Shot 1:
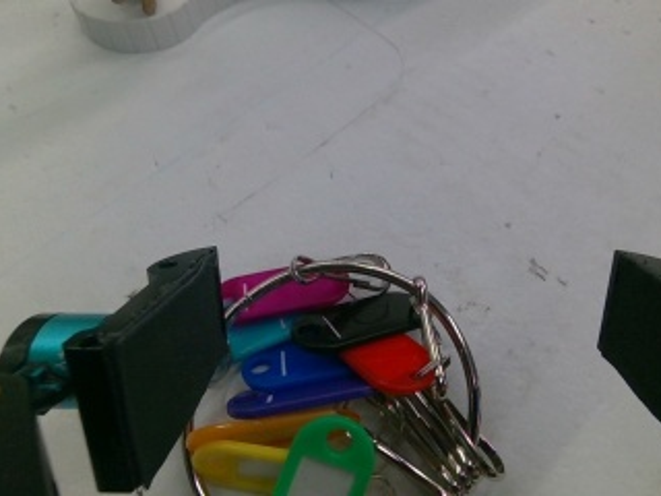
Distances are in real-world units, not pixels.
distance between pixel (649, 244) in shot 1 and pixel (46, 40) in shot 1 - 29 cm.
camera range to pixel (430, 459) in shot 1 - 13 cm.
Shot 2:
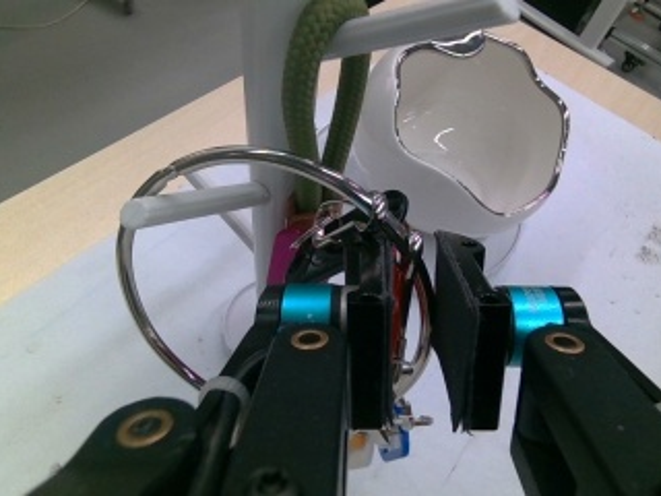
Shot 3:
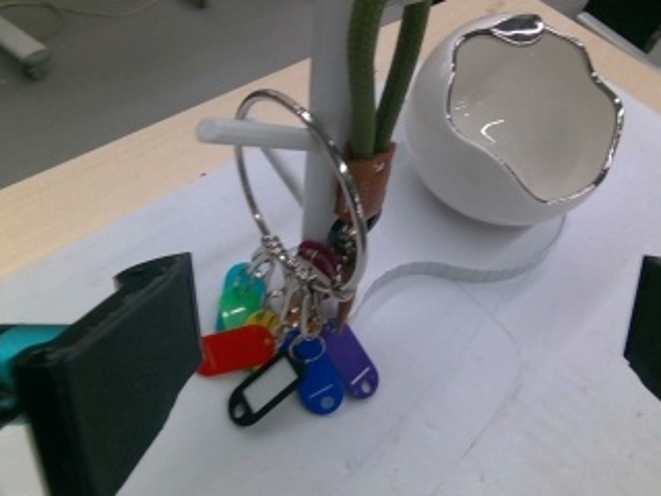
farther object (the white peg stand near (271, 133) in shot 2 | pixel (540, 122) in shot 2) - Pixel (540, 122) in shot 2.
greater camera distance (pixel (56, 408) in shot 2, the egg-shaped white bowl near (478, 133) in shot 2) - The egg-shaped white bowl near (478, 133) in shot 2.
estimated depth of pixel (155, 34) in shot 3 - 142 cm.
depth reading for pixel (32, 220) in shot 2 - 31 cm.
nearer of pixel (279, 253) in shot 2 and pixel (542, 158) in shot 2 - Pixel (279, 253) in shot 2.
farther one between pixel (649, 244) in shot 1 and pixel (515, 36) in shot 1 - Pixel (515, 36) in shot 1.
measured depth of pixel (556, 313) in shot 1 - 16 cm.
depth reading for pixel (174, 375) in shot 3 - 8 cm.
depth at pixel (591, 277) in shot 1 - 16 cm.
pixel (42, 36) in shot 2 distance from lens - 135 cm.
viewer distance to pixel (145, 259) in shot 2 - 28 cm.
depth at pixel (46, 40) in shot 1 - 22 cm.
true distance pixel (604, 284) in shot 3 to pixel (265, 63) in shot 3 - 132 cm.
